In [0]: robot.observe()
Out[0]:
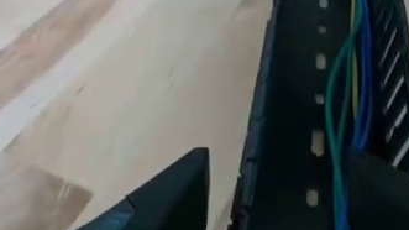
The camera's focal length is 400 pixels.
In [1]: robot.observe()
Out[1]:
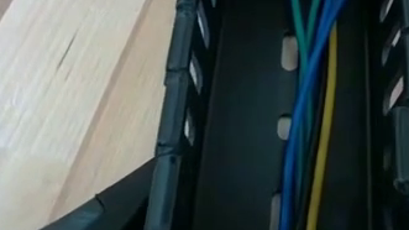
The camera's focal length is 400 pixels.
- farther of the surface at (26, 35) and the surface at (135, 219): surface at (26, 35)
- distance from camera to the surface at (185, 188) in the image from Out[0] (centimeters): 8.0
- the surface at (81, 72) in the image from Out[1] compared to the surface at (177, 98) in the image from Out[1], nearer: surface at (177, 98) in the image from Out[1]
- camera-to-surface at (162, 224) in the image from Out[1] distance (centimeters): 7.1
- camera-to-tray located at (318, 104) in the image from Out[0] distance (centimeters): 15.1
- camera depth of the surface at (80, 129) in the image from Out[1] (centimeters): 10.5
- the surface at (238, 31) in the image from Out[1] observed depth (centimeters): 11.2
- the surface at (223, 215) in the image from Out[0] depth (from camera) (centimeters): 13.5
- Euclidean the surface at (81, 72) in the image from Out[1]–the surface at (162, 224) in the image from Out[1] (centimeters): 5.5
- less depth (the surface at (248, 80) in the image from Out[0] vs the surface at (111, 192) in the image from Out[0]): surface at (111, 192) in the image from Out[0]
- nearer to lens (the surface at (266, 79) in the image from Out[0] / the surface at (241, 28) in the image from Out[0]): surface at (266, 79) in the image from Out[0]
